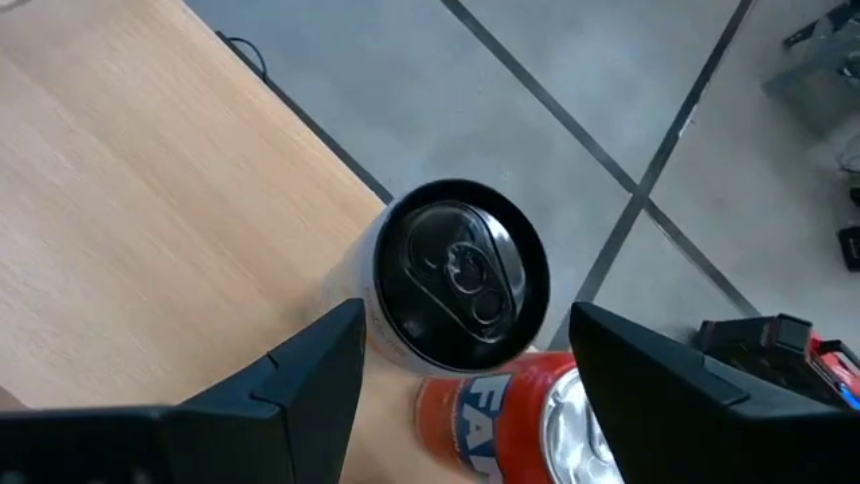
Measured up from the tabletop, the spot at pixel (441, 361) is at 154 millimeters.
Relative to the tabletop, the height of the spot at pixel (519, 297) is 157 millimeters.
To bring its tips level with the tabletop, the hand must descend 163 millimeters.
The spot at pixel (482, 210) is 155 millimeters above the tabletop.
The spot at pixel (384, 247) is 152 millimeters above the tabletop.
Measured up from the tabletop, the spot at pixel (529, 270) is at 157 millimeters.
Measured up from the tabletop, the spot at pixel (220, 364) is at 0 millimeters.
